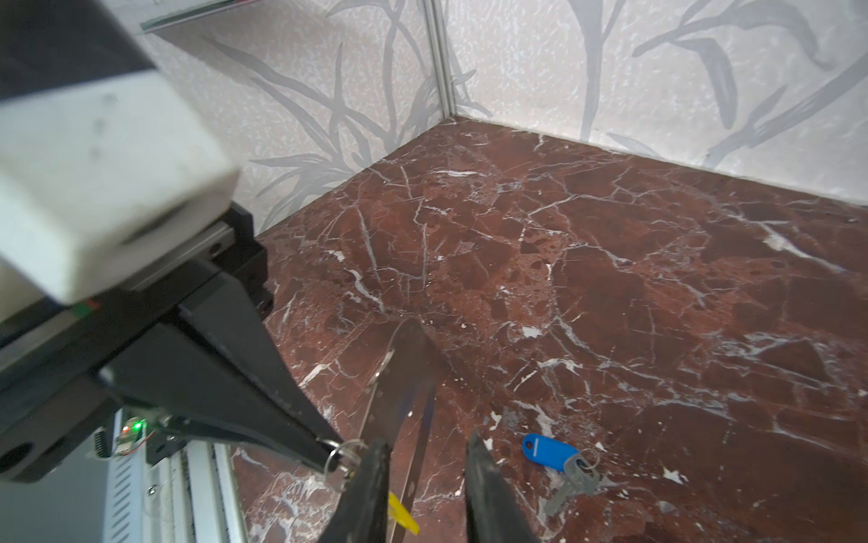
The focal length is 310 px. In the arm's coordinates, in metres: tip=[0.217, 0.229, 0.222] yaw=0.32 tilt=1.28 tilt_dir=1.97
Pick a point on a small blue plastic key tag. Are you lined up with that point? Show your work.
Small blue plastic key tag: pixel (544, 449)
Where the gripper would land, going straight down: below the image
Error right in the image ~ 0.059 m
Error up in the image ~ 0.061 m
Image right, in the arm's axes = (cos(yaw), sin(yaw)) = (cos(0.32), sin(0.32)) = (0.949, 0.315)
Image up, in the arm's axes = (-sin(yaw), cos(yaw)) = (-0.315, 0.949)
Move = error right * image right + error up * image up = 0.059 * (0.949, 0.315) + 0.061 * (-0.315, 0.949) = (0.037, 0.076) m
Goal = tip + move = (0.217, 0.229) + (0.037, 0.076) = (0.254, 0.305) m
Distance to move = sqrt(0.037**2 + 0.076**2) = 0.085 m
Lined up (within 0.02 m)? 0.085 >= 0.02, so no
